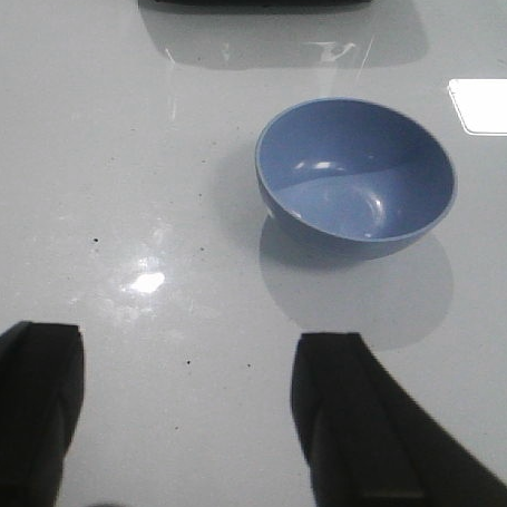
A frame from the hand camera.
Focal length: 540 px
- width across the blue bowl at (x=357, y=181): 13.2 centimetres.
